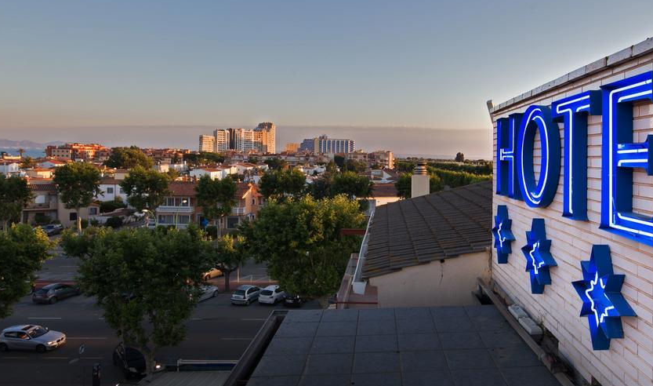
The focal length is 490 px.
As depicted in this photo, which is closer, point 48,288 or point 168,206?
point 48,288

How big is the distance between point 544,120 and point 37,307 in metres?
32.6

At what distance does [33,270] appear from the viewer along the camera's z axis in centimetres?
2025

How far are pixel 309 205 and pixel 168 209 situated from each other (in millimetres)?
39956

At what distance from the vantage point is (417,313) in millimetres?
10232

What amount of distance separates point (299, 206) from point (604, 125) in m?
20.7

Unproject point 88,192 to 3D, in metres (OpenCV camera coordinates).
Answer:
(-27.60, -0.05, 55.01)

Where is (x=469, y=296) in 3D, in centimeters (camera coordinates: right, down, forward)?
(342, 246, 1230)

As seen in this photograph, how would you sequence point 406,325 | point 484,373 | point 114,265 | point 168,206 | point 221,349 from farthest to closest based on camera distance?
point 168,206
point 221,349
point 114,265
point 406,325
point 484,373

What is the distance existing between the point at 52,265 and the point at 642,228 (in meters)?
48.0

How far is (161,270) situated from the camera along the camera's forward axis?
19.3 metres

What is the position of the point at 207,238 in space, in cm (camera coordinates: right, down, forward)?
(-594, 225, 2411)

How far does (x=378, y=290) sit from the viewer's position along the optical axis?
511 inches

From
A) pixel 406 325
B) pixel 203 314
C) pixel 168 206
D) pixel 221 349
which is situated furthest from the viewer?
pixel 168 206

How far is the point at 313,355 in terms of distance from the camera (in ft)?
27.1

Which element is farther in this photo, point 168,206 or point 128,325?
point 168,206

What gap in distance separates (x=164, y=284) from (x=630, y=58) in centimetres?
1787

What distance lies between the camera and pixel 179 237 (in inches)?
794

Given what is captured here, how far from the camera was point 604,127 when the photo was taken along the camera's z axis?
5418mm

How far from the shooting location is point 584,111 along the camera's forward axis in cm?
610

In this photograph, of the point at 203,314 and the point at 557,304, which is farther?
the point at 203,314

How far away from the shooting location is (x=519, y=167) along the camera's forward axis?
8613mm

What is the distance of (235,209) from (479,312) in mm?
53487
